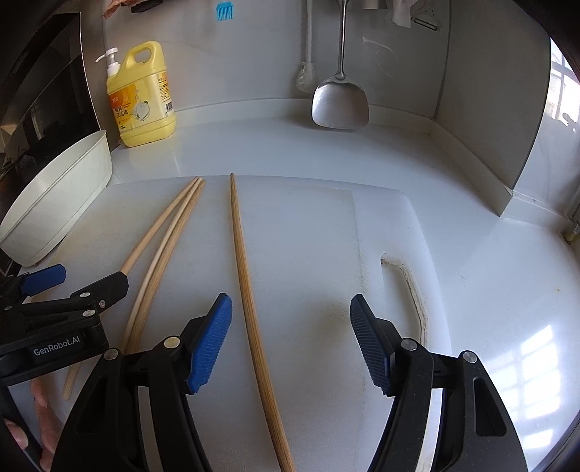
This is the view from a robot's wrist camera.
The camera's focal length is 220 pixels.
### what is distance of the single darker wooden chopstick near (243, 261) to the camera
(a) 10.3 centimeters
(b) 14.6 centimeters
b

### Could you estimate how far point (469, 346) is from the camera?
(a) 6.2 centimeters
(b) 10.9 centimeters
b

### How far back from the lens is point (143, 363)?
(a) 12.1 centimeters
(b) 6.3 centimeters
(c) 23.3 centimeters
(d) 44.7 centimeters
b

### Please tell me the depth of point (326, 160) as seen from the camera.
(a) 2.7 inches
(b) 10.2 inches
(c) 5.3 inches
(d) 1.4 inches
b

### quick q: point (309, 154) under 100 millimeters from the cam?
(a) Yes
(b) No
b

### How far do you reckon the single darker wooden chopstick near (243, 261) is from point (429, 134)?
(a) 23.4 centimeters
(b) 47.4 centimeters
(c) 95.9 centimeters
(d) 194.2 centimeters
b

